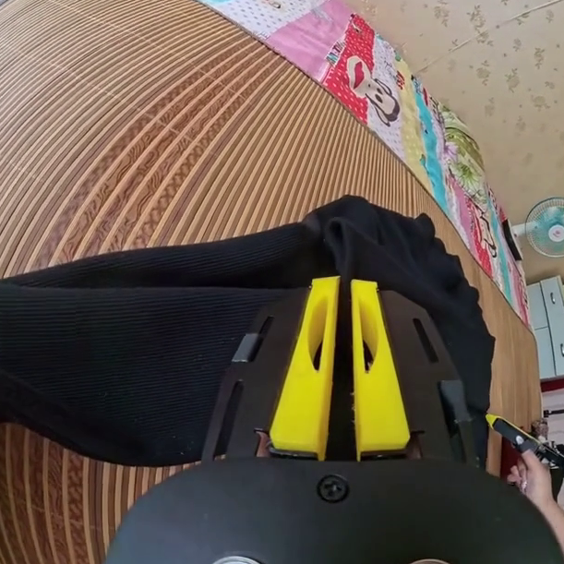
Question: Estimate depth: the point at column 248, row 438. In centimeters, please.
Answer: 6.3

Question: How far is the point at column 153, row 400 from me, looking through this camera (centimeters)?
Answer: 12.8

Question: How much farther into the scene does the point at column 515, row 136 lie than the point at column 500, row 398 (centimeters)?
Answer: 35.0

